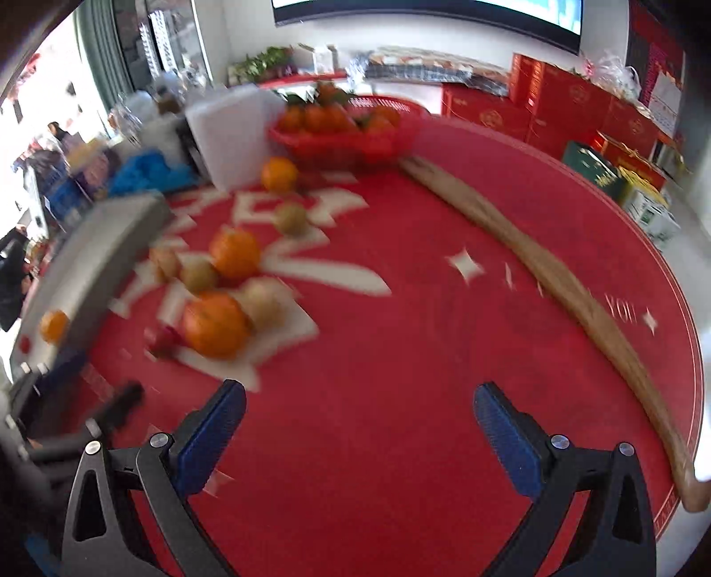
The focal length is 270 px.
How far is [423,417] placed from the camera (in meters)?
0.124

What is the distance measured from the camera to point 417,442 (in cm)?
11.7

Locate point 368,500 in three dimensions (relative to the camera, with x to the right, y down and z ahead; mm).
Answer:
(5, 91, 103)

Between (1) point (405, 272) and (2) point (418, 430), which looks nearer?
(2) point (418, 430)

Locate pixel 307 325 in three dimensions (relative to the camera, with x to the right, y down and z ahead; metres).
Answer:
(-0.029, 0.012, 0.157)

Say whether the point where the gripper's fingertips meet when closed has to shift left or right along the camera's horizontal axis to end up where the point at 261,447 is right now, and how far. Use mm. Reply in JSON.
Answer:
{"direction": "left", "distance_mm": 50}

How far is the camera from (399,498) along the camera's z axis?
0.103 m

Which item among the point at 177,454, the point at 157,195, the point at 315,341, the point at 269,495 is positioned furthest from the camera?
the point at 157,195

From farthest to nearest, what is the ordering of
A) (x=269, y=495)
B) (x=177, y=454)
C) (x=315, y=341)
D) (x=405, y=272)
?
(x=405, y=272)
(x=315, y=341)
(x=269, y=495)
(x=177, y=454)

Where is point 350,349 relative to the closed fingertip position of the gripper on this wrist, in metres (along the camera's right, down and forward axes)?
(-0.005, -0.012, 0.018)

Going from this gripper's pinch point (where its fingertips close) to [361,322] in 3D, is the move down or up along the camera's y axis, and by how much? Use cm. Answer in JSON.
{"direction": "up", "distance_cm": 2.6}

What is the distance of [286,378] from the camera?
0.459 feet

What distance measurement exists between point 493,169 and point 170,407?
355 millimetres

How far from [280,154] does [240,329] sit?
0.205m

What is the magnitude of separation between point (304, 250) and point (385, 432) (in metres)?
0.132

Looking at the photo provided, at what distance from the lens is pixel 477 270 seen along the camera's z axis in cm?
17.1

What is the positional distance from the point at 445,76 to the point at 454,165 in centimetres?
127.1

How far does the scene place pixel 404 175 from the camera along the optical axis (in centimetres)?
23.8

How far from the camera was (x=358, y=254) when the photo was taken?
0.184 meters

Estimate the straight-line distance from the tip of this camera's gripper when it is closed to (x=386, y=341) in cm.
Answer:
2.9

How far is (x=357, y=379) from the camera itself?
0.138 m

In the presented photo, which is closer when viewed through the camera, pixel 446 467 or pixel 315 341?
pixel 446 467

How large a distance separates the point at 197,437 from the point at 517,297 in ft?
0.605

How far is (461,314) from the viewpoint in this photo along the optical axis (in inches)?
6.06

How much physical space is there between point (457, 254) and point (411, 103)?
202mm

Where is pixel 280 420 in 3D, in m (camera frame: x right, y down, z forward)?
(-0.040, 0.060, 0.128)
